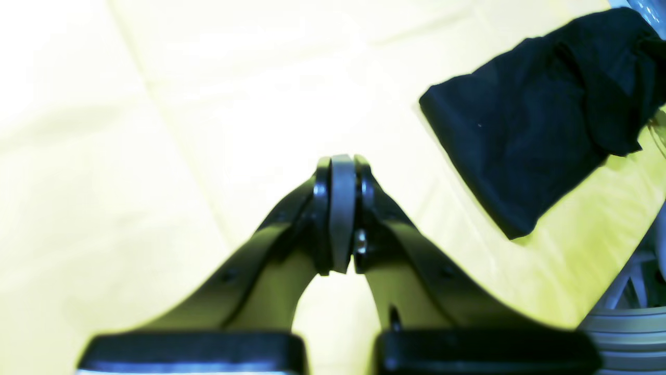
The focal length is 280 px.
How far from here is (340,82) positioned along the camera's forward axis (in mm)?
300

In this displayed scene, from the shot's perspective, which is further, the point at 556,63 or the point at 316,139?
the point at 556,63

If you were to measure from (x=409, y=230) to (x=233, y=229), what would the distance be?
18.1 cm

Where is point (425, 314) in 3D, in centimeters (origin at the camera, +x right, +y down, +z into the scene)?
(1.9, 2.7, 6.2)

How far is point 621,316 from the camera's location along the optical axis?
31.8cm

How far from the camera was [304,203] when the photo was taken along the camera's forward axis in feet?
0.314

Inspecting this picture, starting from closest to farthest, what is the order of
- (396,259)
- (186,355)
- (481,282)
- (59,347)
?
(186,355) → (396,259) → (59,347) → (481,282)

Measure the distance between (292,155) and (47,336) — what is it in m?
0.213

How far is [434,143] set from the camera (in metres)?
0.308

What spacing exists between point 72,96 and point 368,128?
258mm

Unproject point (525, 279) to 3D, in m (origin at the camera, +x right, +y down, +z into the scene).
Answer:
(0.196, 0.094, 0.295)

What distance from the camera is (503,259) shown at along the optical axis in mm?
293

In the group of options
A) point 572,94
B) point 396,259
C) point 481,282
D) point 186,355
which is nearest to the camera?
point 186,355

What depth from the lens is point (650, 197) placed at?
0.399 metres

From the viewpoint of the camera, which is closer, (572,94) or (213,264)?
(213,264)

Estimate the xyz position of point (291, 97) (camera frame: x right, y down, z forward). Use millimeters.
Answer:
(-47, -91, 279)

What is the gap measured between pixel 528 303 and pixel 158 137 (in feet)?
1.256

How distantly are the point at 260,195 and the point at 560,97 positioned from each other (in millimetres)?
420

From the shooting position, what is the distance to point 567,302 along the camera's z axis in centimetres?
30.1

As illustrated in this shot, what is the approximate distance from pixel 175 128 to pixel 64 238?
0.112 m

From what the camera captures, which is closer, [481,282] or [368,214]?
[368,214]

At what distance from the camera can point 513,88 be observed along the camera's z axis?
0.362m

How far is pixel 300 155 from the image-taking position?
10.35 inches
